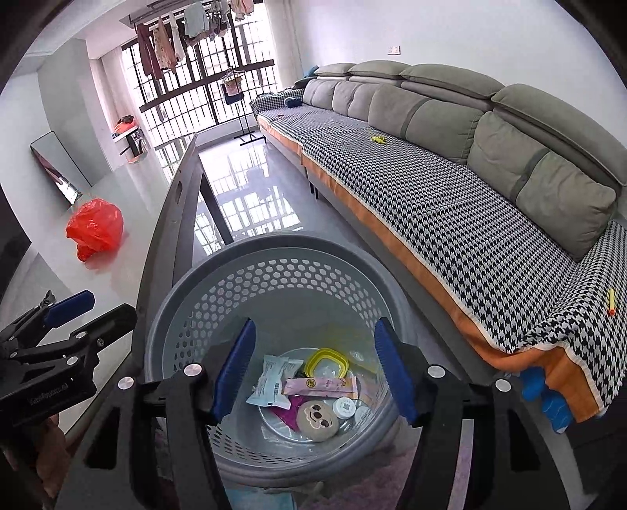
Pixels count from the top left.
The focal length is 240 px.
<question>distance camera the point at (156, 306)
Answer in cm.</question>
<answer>The camera is 26.2 centimetres from the point at (156, 306).</answer>
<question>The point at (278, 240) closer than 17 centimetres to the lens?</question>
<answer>No</answer>
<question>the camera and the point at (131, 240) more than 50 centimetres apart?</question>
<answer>No</answer>
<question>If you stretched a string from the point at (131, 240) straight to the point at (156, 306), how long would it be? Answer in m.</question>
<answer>Somewhere around 0.139 metres.</answer>
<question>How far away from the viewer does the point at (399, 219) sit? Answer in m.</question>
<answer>Somewhere near 0.706 metres.</answer>
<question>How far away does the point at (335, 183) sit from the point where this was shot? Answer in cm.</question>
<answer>Close to 101.8 centimetres.</answer>
